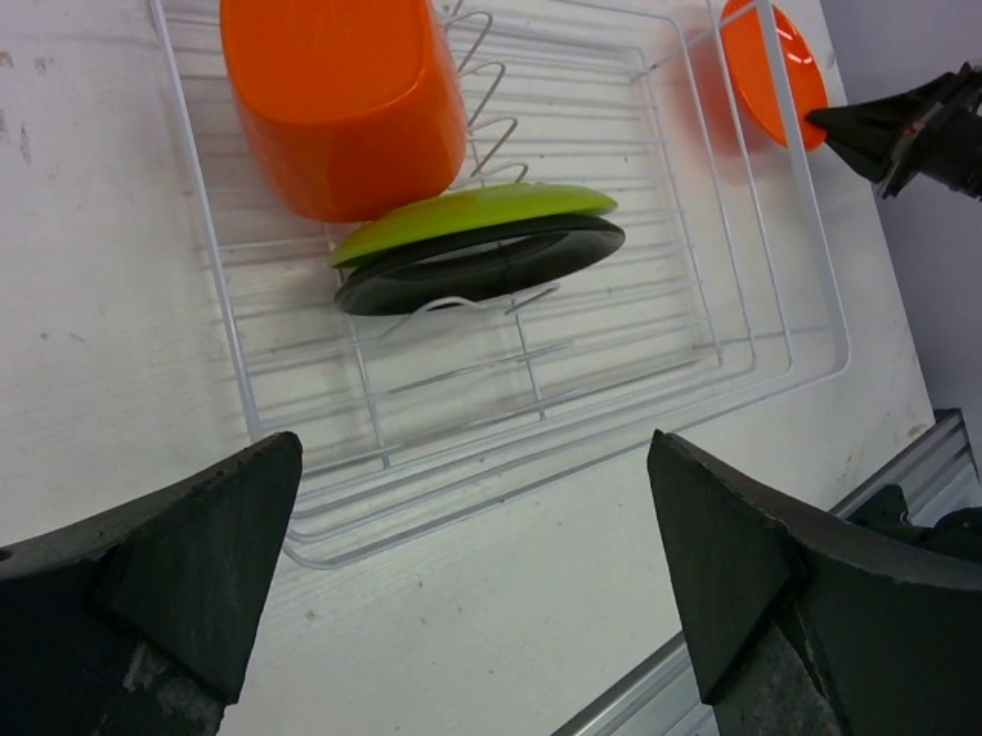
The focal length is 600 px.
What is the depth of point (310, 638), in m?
0.33
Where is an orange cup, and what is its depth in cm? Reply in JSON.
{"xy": [341, 100], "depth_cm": 24.8}
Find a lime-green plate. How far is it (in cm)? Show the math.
Pixel: (476, 215)
Endpoints: (344, 240), (592, 190)
Size in pixels = √((592 - 344)² + (240 - 190)²) = 253 px
Physical size ≈ 12.2 cm
Depth = focal length × physical size / size in pixels = 600 × 12.2 / 253 = 28.9 cm
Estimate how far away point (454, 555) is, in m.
0.38
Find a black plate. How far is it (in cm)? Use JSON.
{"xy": [484, 264], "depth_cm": 29.2}
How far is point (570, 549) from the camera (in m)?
0.42
